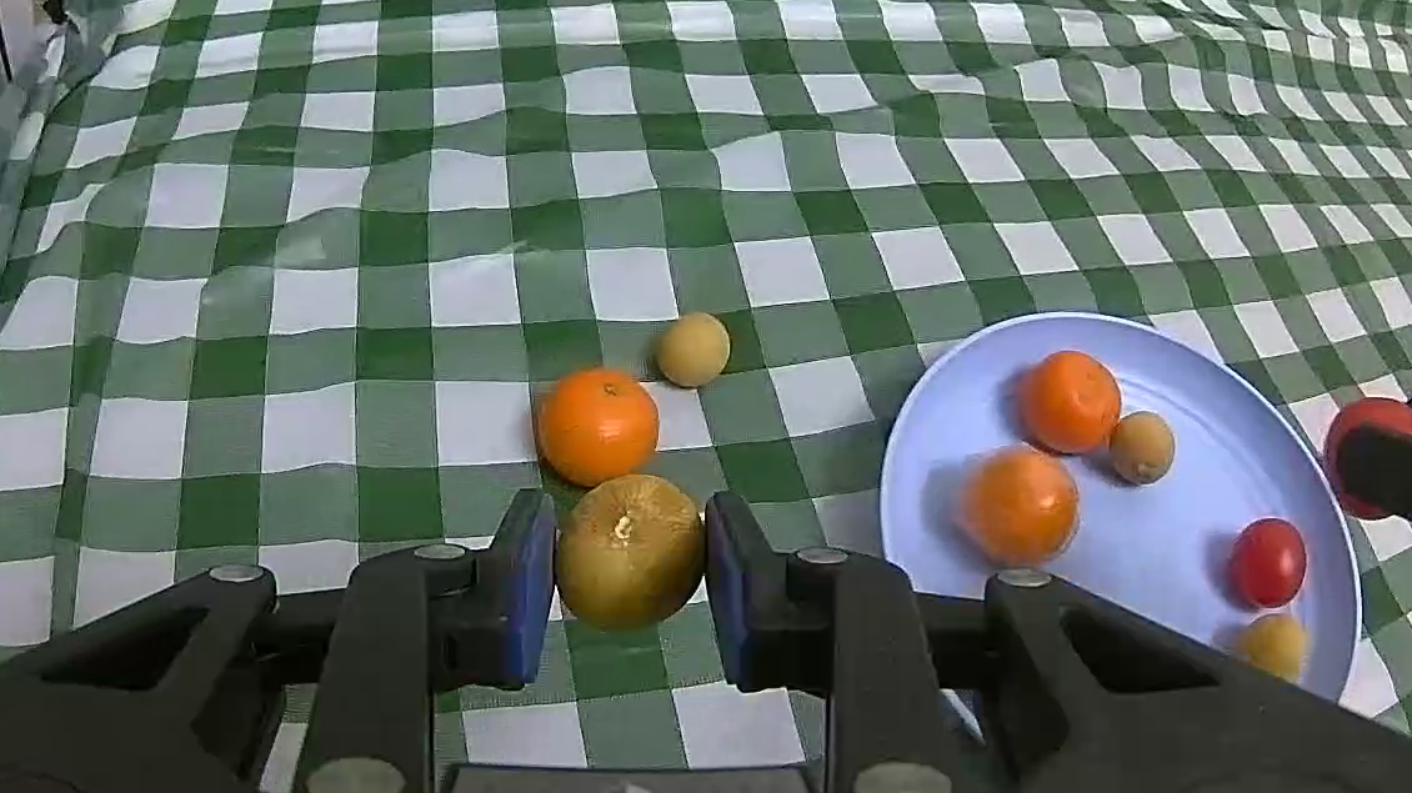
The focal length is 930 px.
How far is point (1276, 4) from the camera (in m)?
0.590
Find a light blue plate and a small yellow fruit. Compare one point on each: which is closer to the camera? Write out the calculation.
Light blue plate: pixel (1148, 550), depth ≈ 28.7 cm
Small yellow fruit: pixel (691, 352), depth ≈ 32.2 cm
Comparison: 28.7 < 32.2
Closer: light blue plate
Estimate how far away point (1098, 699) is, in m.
0.066
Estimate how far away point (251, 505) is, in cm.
27.1
